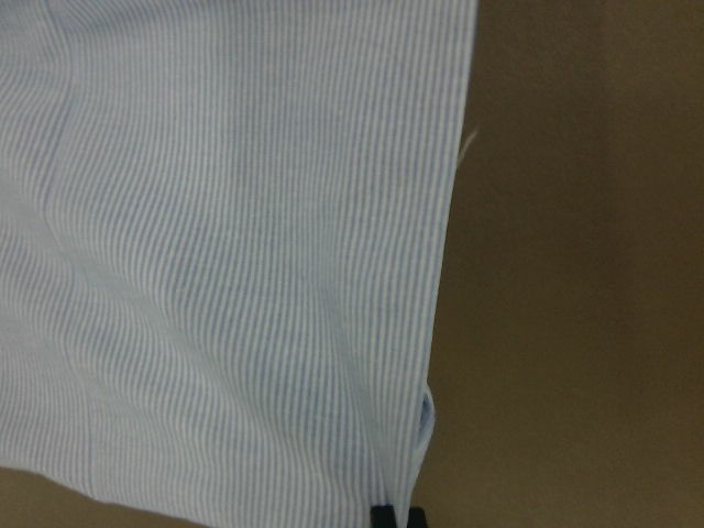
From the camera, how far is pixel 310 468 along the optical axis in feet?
0.609

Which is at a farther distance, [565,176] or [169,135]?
[169,135]

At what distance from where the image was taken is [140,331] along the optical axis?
20.5 centimetres

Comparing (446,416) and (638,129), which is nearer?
(638,129)

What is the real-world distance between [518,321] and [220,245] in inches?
4.71

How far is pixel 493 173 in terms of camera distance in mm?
187

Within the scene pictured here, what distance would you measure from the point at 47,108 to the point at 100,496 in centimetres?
16.7

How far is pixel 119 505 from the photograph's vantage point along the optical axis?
0.739 ft

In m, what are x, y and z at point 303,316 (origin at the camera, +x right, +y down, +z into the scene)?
(-0.019, 0.021, 0.194)

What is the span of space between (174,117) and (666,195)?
7.35 inches

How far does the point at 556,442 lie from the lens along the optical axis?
201 mm

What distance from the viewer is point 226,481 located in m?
0.197

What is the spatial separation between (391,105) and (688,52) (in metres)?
0.100

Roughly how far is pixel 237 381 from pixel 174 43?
134 millimetres

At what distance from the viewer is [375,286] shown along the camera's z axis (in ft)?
0.577

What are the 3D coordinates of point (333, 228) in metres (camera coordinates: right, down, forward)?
(-0.007, -0.013, 0.187)

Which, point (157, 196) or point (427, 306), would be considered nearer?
point (427, 306)

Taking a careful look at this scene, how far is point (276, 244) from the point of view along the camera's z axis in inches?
7.83

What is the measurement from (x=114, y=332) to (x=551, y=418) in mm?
178

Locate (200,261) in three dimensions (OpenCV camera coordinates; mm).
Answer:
(-60, 0, 199)

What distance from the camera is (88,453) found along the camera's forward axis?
0.217 meters
